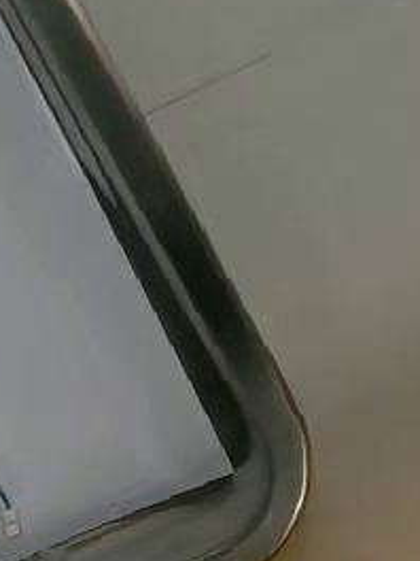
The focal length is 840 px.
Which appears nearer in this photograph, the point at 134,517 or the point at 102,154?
the point at 102,154

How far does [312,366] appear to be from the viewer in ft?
0.85

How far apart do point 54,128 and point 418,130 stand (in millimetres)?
104

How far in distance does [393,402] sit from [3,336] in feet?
0.39

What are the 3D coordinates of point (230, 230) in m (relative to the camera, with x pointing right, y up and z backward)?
(0.005, 0.015, -0.251)

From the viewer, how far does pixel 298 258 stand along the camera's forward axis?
25.3 centimetres

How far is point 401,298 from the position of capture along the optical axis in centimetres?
25.5

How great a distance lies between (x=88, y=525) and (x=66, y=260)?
0.08m

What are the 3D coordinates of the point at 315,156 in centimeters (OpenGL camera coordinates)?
(3.0, 3.6, -24.8)

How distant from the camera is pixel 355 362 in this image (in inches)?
10.16

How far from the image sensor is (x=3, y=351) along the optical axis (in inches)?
9.95

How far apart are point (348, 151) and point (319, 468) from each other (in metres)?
0.10

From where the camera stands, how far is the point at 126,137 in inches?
8.91

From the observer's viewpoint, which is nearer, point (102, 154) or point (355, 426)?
point (102, 154)

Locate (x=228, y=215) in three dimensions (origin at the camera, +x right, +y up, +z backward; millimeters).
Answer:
(5, 19, -250)

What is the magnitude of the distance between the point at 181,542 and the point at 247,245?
0.09 metres

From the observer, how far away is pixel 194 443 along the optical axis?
25.5 centimetres

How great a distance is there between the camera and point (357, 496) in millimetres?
264

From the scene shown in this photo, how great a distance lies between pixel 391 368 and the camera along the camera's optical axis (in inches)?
10.18

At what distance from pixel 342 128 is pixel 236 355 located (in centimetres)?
7.4
